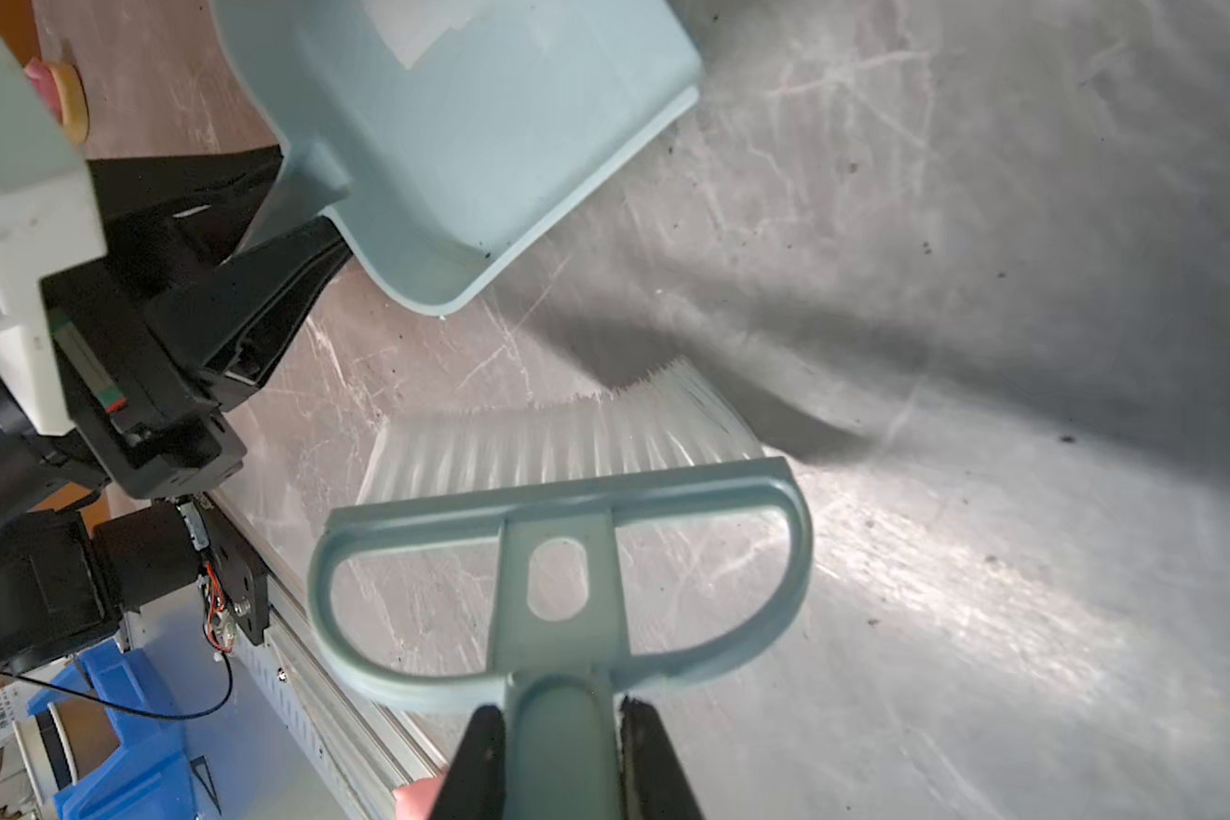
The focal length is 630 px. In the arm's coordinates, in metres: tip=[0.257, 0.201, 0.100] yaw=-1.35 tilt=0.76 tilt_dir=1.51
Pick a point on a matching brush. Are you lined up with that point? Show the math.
Matching brush: pixel (562, 504)
Spot straight below the gripper: (791, 516)
Offset right in the image ~ -0.022 m
Offset up in the image ~ 0.018 m
Image right, in the arm's axes = (cos(yaw), sin(yaw)) = (cos(-1.35), sin(-1.35)) = (0.219, -0.976)
Image up, in the arm's axes = (-sin(yaw), cos(yaw)) = (0.976, 0.219)
Move = offset right * image right + offset up * image up = -0.022 * (0.219, -0.976) + 0.018 * (0.976, 0.219) = (0.013, 0.025) m
Goal = tip + move = (0.257, 0.201) + (0.013, 0.025) = (0.270, 0.226) m
Length of the move = sqrt(0.013**2 + 0.025**2) = 0.028 m
Lined up (within 0.02 m)? 0.028 >= 0.02, so no
